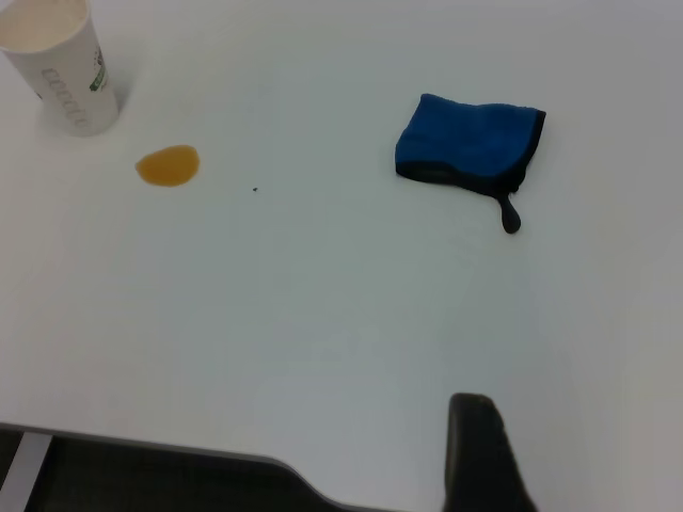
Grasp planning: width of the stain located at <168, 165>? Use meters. About 0.057 meters
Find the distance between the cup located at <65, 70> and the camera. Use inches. About 22.1 inches
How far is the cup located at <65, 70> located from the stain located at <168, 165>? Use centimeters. About 11.9 centimeters
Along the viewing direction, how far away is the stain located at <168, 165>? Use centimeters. About 62.5 centimeters
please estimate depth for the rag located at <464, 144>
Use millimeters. About 598 millimeters
